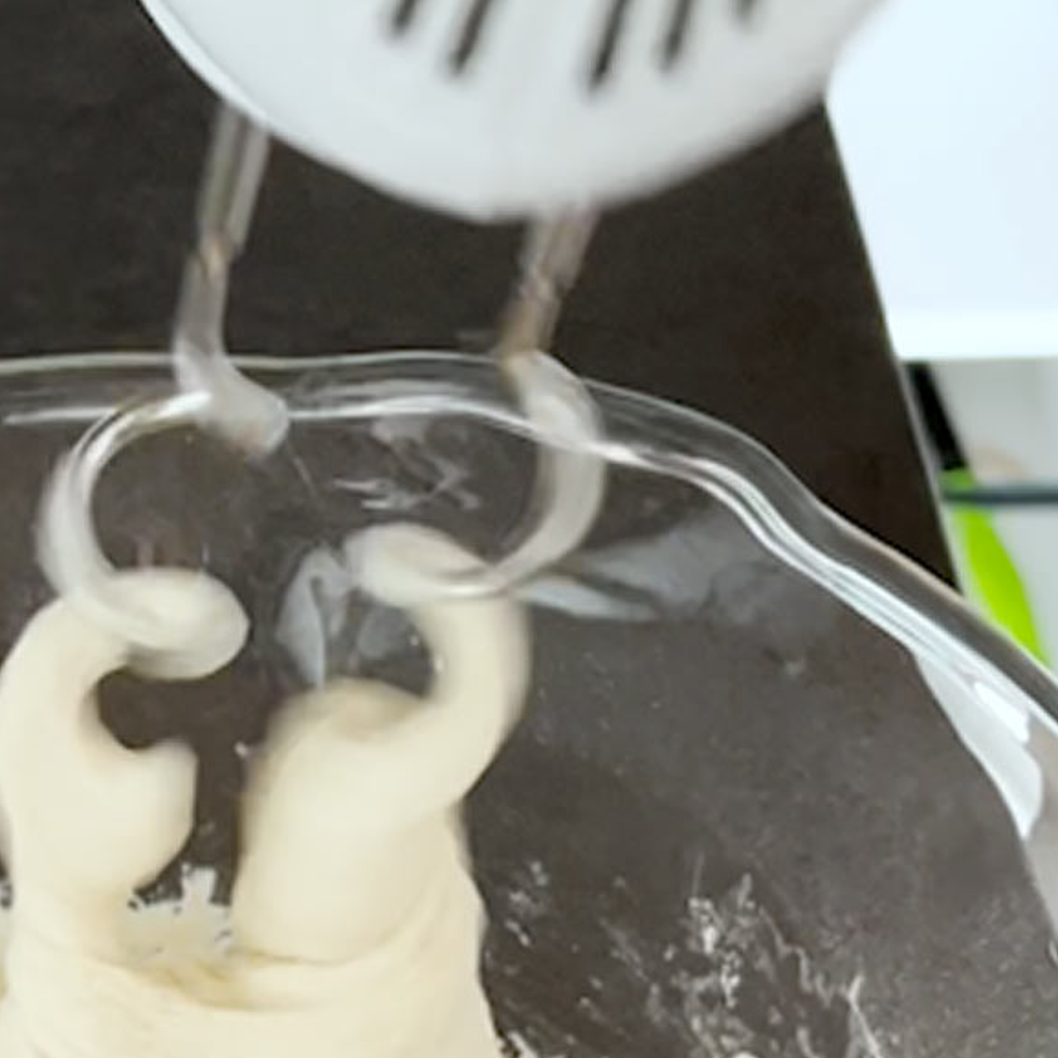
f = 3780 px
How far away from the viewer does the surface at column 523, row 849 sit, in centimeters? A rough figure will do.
around 54 cm
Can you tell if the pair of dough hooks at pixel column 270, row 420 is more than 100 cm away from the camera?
nope
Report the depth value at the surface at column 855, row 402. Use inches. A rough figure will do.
around 25 in
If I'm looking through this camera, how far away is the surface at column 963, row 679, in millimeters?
around 492 mm
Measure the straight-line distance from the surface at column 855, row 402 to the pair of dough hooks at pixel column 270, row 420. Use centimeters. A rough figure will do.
around 17 cm
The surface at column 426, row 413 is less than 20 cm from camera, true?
nope
